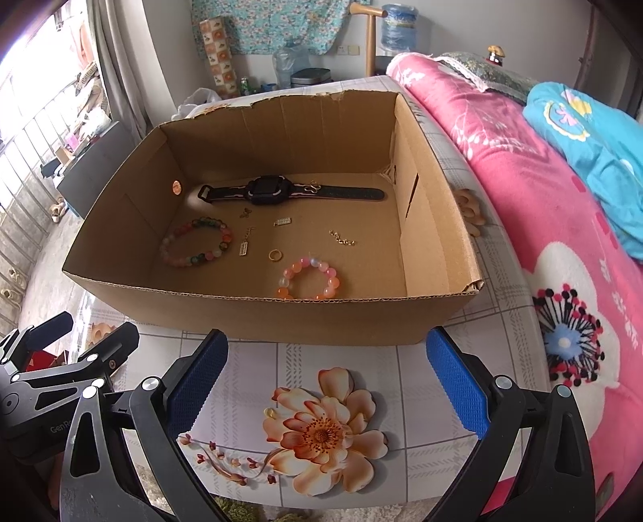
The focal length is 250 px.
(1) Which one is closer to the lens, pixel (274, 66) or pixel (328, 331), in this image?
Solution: Pixel (328, 331)
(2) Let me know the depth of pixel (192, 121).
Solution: Around 226 mm
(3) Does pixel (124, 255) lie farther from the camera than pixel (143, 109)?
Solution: Nope
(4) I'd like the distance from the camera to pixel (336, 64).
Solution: Around 1462 mm
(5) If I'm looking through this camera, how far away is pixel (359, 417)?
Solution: Around 162 mm
